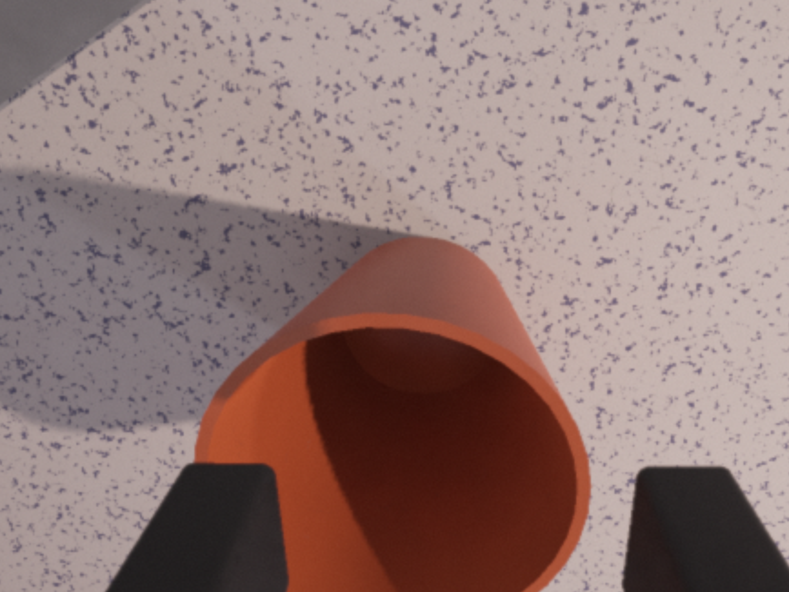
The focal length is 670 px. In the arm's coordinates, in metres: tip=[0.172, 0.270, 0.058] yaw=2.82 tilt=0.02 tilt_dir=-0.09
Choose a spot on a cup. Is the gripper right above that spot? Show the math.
Cup: pixel (409, 447)
Going straight down, the gripper lands at: (464, 294)
Error right in the image ≈ -0.017 m
Error up in the image ≈ -0.064 m
Image right, in the arm's axes = (cos(yaw), sin(yaw)) = (cos(2.82), sin(2.82)) = (-0.949, 0.316)
Image up, in the arm's axes = (-sin(yaw), cos(yaw)) = (-0.316, -0.949)
Move = error right × image right + error up × image up = -0.017 × (-0.949, 0.316) + (-0.064) × (-0.316, -0.949) = (0.036, 0.055) m
Target = tip + move = (0.172, 0.270) + (0.036, 0.055) = (0.208, 0.325) m
Length of the move = √(0.036² + 0.055²) = 0.066 m
Lined up (within 0.02 m)? 0.066 ≥ 0.02, so no
